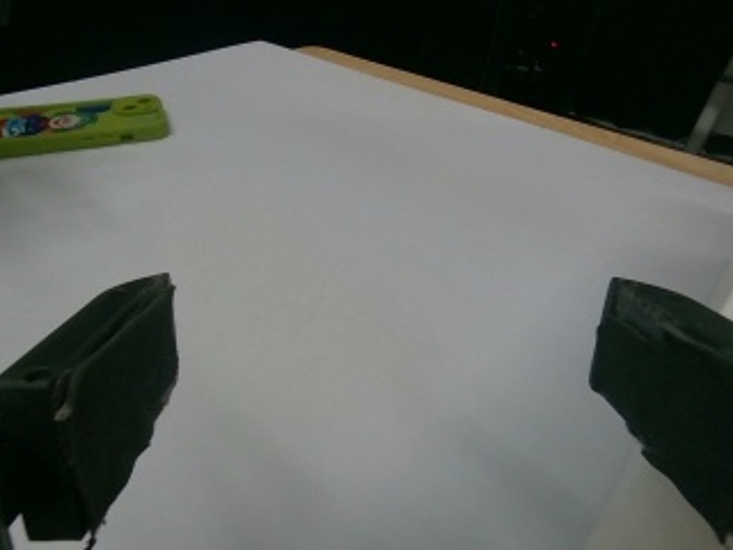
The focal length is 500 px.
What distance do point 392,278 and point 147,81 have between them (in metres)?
0.389

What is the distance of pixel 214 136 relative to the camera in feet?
1.324

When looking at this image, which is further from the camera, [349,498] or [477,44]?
[477,44]

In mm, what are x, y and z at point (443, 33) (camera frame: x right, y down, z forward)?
(226, -720, 1493)

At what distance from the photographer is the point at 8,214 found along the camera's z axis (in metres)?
0.302

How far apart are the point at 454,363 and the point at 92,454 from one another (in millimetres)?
183

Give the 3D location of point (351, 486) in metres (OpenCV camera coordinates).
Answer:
(-0.006, 0.077, 0.180)

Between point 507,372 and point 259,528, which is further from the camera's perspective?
point 507,372

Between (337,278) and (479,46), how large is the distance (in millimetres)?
1452

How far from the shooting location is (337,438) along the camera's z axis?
19.5 centimetres

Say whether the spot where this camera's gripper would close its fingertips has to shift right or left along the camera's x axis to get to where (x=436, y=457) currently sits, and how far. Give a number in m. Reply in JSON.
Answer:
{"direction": "right", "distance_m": 0.025}

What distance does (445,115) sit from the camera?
18.38 inches

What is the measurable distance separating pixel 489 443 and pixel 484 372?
0.036 meters

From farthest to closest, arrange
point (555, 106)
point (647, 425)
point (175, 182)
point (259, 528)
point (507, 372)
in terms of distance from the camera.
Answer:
1. point (555, 106)
2. point (175, 182)
3. point (507, 372)
4. point (259, 528)
5. point (647, 425)

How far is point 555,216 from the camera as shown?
13.14 inches

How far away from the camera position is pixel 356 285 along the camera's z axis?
26.7 centimetres

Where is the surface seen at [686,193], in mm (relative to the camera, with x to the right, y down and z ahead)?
(229, -58, 371)

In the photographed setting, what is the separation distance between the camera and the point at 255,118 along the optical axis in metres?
0.440

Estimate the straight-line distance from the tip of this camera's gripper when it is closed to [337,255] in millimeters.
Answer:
176

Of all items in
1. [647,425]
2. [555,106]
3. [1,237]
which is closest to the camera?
[647,425]

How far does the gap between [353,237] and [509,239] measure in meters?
0.095

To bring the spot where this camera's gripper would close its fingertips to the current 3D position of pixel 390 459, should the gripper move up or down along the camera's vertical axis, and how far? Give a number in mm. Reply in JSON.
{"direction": "down", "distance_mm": 64}

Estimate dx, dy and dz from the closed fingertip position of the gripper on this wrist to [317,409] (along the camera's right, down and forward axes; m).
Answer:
(-0.022, 0.049, 0.092)

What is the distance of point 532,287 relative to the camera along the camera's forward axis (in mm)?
274

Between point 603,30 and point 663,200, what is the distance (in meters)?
1.670

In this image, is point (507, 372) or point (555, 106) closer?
point (507, 372)

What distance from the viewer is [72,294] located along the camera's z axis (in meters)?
0.248
